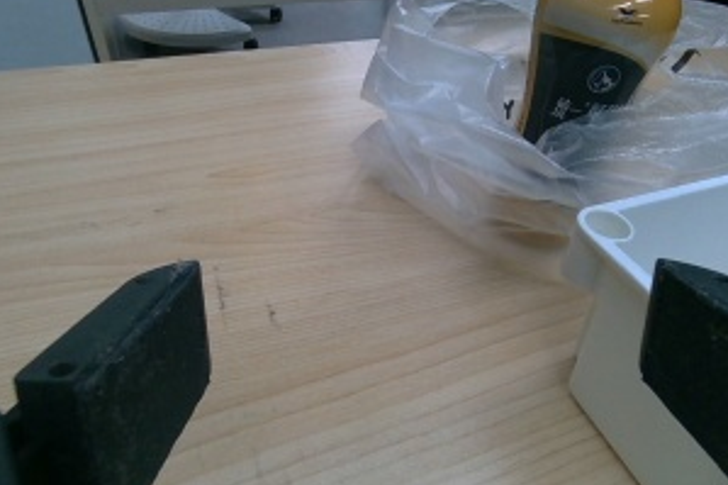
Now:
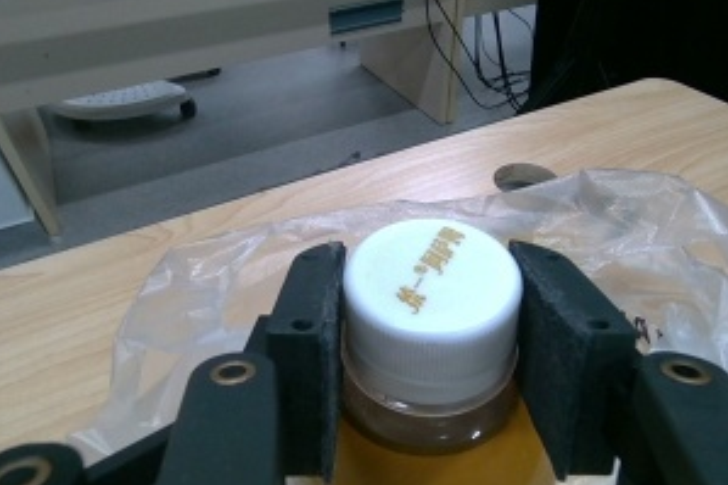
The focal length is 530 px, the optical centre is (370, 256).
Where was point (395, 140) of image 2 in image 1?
hidden
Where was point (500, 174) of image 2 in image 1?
hidden
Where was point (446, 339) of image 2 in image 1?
out of view
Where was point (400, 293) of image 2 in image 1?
out of view
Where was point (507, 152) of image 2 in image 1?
hidden
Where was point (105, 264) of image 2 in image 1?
[290, 60]
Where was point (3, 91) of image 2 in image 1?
out of view
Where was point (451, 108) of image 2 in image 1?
hidden
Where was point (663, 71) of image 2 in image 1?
hidden
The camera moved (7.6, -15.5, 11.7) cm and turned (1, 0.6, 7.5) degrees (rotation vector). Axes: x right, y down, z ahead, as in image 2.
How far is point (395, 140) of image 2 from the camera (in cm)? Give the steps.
Same point in image 1: hidden, so can't triangulate
Estimated depth ≈ 163.2 cm
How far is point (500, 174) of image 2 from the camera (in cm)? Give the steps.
Same point in image 1: hidden, so can't triangulate
Estimated depth ≈ 41.0 cm
